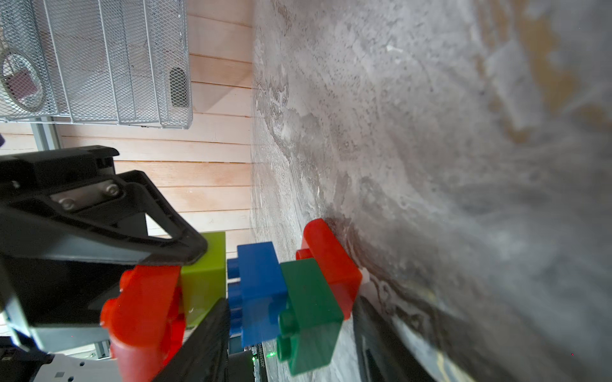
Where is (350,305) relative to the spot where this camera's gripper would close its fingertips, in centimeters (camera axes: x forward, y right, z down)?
(0.9, 2.7, 0.3)

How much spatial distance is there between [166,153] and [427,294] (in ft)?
1.962

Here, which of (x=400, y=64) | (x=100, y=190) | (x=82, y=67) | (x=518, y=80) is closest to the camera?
(x=518, y=80)

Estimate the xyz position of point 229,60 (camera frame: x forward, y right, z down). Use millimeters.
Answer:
(498, -149, -278)

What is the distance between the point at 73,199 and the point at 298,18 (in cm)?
18.8

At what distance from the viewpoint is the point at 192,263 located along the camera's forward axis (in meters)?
0.094

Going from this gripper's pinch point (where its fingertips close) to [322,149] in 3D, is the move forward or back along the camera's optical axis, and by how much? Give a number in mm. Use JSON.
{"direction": "forward", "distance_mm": 45}

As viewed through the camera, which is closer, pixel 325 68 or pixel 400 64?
pixel 400 64

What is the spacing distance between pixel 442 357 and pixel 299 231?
13.5 cm

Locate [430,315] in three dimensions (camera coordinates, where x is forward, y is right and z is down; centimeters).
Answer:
(6.8, 4.4, 3.8)

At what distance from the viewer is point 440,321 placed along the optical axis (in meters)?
0.065

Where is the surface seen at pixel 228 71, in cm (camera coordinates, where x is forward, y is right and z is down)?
(50.7, -15.4, -25.9)

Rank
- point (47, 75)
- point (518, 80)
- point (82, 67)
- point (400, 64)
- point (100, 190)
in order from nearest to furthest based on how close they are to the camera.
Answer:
point (518, 80)
point (400, 64)
point (100, 190)
point (82, 67)
point (47, 75)

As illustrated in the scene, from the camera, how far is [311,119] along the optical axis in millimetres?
157

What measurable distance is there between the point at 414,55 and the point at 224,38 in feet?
1.741

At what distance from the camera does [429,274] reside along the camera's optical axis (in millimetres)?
68

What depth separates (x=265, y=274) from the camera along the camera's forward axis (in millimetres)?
95

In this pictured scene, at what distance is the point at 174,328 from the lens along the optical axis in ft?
0.283

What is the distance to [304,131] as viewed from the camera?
17.2 centimetres

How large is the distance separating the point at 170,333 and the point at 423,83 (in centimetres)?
11.8

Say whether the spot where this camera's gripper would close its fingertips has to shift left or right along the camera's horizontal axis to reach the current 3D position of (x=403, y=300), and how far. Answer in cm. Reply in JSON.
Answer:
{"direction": "right", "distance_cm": 4.0}

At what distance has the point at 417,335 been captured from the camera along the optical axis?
0.241 ft

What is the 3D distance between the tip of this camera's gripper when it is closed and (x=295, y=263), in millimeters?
19

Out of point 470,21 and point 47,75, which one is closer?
point 470,21

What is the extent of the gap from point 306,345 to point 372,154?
0.250 ft

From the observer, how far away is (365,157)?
0.098m
